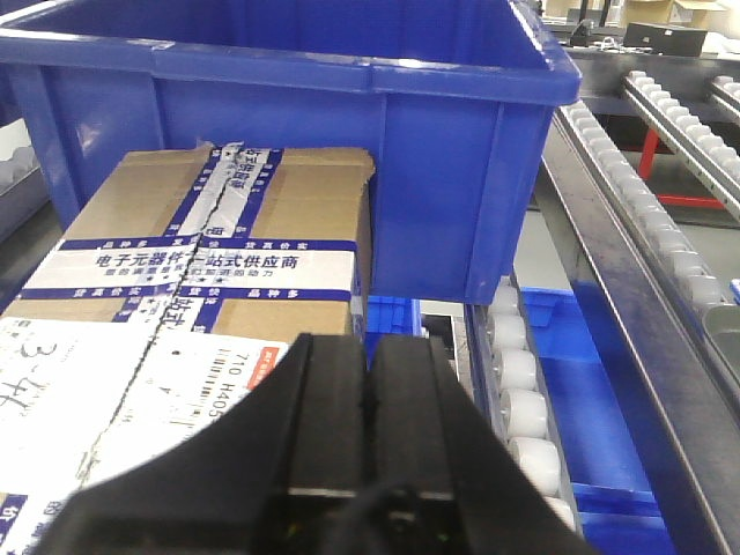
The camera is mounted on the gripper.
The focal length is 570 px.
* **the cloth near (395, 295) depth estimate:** not visible
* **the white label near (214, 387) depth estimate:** 0.22 metres
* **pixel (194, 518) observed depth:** 0.06 metres
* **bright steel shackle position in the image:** no bright steel shackle in view
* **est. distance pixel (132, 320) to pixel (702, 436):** 0.29 metres
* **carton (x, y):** (127, 202)
